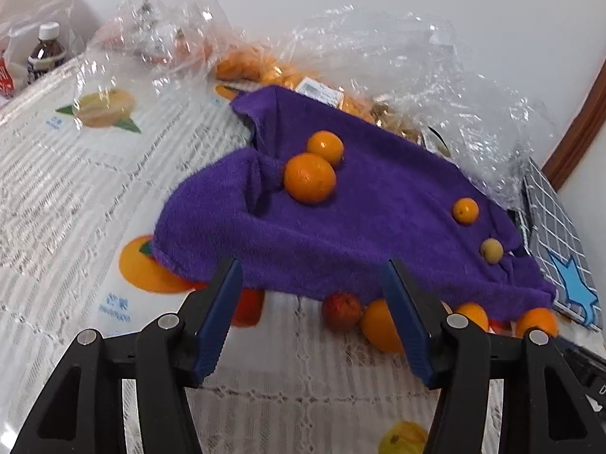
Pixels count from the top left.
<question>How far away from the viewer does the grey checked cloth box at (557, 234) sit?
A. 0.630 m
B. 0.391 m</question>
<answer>B</answer>
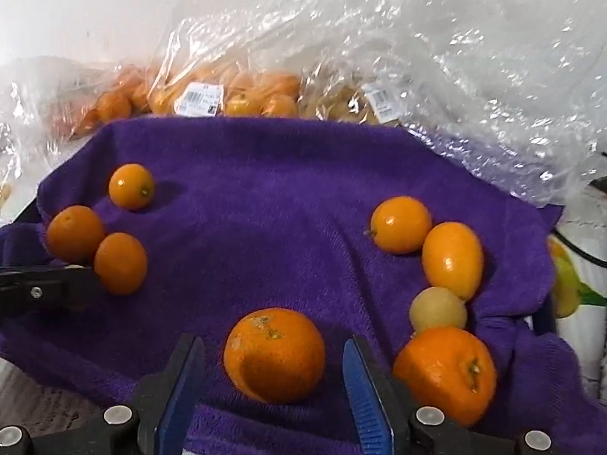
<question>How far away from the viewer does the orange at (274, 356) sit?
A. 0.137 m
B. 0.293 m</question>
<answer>A</answer>
